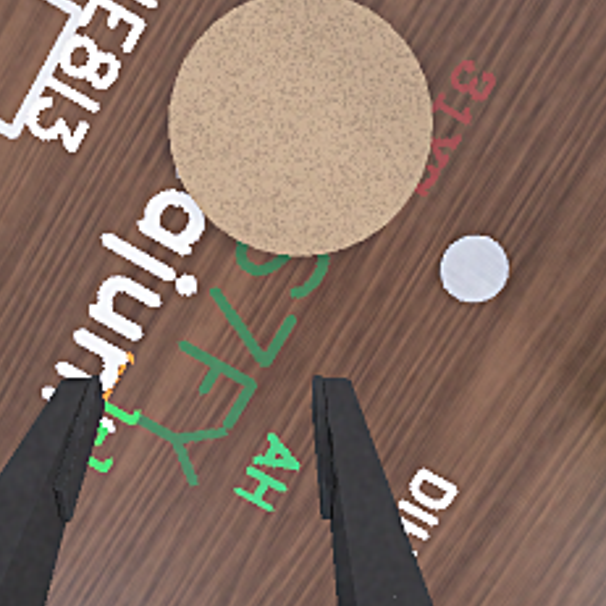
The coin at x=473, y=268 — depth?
22.2 centimeters.
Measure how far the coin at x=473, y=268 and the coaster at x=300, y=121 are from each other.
7.8 centimeters.
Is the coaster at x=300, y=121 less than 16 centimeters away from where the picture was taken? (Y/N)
N.
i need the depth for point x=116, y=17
19.6 centimeters.
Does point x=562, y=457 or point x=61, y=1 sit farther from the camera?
Point x=562, y=457.
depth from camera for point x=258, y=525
24.6 centimeters.
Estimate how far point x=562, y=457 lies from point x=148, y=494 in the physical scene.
14.9 centimeters.
